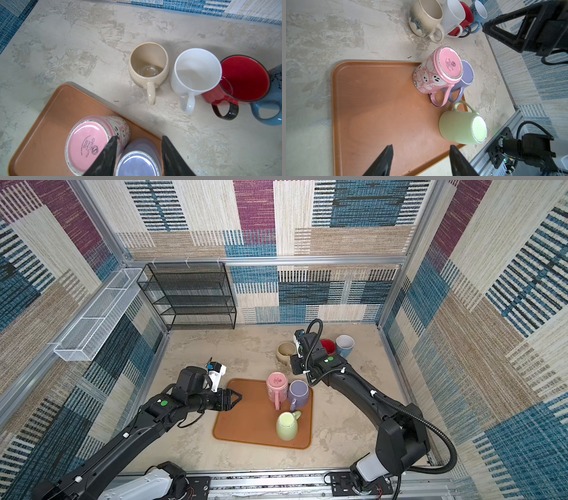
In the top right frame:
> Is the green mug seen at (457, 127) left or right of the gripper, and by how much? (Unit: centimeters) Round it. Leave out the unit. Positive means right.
9
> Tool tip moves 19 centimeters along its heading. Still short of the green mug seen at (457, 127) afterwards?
no
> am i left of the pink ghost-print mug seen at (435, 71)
yes
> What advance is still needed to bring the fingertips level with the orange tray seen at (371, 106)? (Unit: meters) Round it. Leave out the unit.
0.13
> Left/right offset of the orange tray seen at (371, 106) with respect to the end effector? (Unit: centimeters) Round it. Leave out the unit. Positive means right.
-11
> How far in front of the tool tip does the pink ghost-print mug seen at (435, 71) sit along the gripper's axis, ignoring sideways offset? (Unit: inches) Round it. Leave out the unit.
5
